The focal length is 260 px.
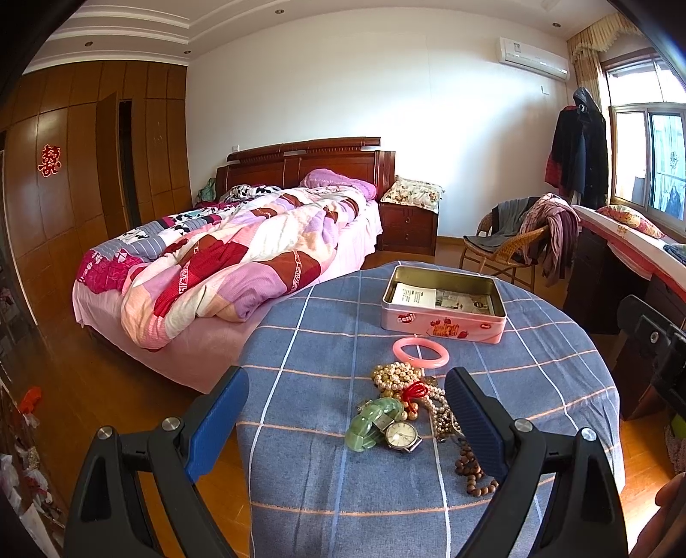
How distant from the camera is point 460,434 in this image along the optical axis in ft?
0.751

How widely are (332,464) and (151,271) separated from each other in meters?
1.000

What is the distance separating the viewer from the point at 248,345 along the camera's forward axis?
0.368 m

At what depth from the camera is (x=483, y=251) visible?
49.81 inches

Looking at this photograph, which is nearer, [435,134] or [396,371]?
[396,371]

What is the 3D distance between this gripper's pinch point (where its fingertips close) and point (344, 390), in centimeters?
18.5

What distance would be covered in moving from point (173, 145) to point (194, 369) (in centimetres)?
330.6

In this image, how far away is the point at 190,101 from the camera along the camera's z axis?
238.6cm

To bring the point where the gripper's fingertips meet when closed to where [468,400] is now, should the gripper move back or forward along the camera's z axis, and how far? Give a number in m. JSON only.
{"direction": "back", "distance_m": 0.048}

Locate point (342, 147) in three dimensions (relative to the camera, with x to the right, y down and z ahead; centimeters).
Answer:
(-3.6, -143.7, 226.6)

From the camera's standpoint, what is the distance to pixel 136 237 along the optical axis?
1.231 meters

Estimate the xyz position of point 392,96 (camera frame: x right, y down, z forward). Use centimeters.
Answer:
(45.5, -193.6, 199.9)

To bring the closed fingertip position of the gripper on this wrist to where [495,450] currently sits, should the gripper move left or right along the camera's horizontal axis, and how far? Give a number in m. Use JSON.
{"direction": "right", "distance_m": 0.045}

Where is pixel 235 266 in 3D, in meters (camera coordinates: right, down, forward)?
(-0.326, -0.086, 0.729)

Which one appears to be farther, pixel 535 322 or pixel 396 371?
pixel 535 322

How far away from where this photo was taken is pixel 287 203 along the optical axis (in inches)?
65.66

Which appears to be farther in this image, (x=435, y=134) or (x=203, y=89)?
(x=203, y=89)

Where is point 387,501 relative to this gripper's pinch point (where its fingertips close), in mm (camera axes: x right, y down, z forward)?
(35, 137, 39)

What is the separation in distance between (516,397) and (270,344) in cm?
34.2

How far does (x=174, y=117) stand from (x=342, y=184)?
8.771ft

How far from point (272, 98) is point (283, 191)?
4.779 feet

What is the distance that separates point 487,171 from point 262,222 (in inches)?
87.95

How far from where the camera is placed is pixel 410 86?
190.4cm

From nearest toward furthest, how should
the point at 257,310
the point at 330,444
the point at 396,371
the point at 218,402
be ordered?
the point at 218,402, the point at 330,444, the point at 396,371, the point at 257,310

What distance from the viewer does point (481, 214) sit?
232.6cm

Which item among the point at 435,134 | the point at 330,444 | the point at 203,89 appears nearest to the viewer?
the point at 330,444

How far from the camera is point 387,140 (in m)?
2.235
